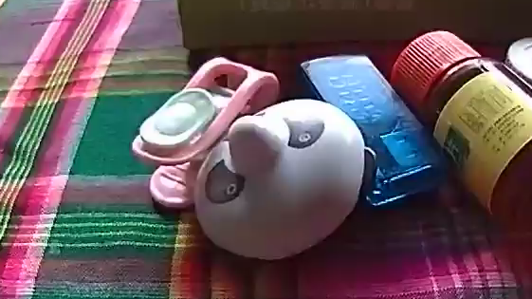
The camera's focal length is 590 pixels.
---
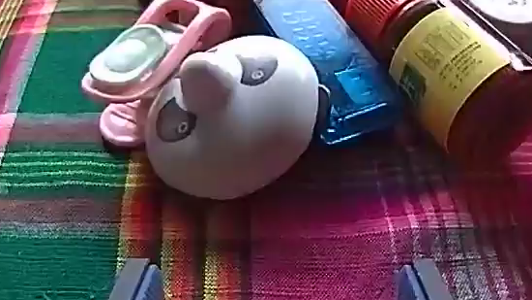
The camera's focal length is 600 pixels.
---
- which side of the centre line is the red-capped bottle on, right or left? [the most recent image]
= right
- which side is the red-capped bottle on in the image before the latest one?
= right
